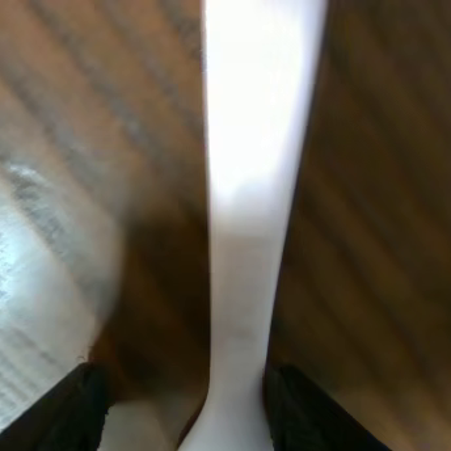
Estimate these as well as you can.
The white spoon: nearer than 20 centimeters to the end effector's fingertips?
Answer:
Yes.
